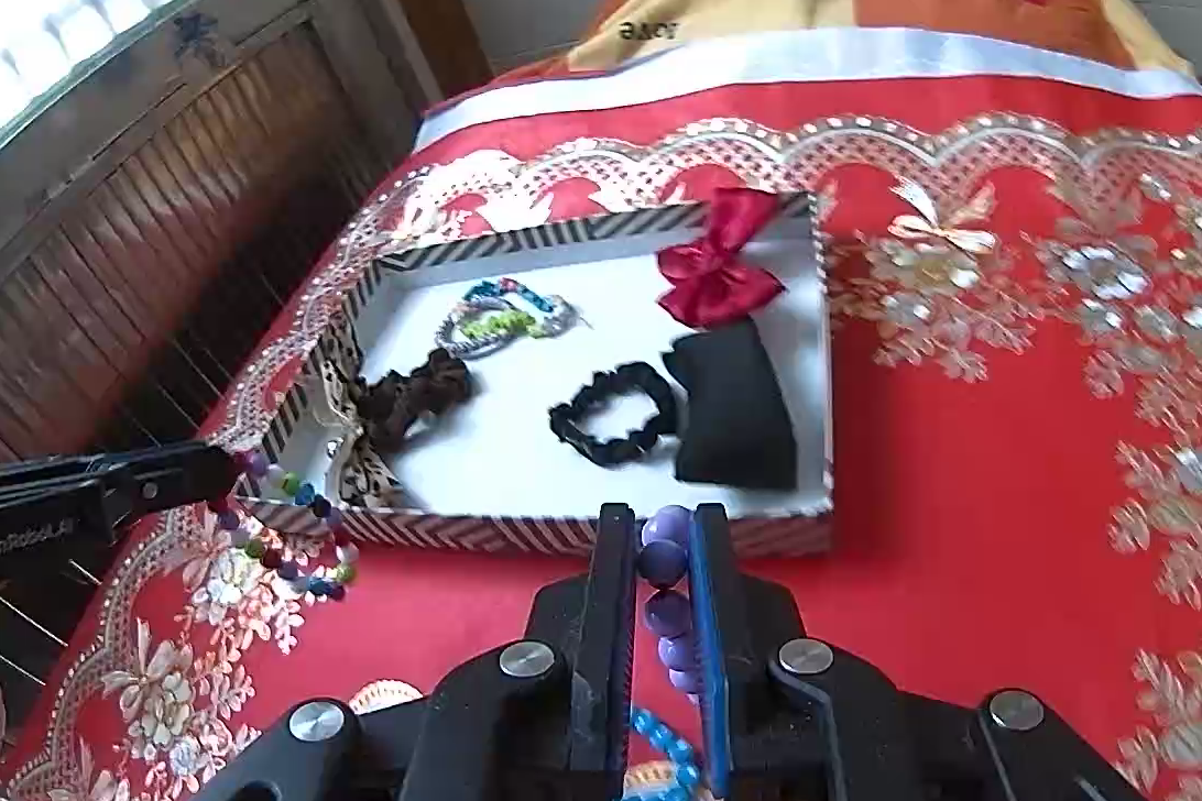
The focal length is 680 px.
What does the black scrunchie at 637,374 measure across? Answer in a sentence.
From the image, the width of the black scrunchie at 637,374 is estimated at 5.9 cm.
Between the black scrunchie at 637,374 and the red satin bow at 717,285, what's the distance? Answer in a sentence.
The red satin bow at 717,285 lies at a distance from the black scrunchie at 637,374 of about 6.5 cm.
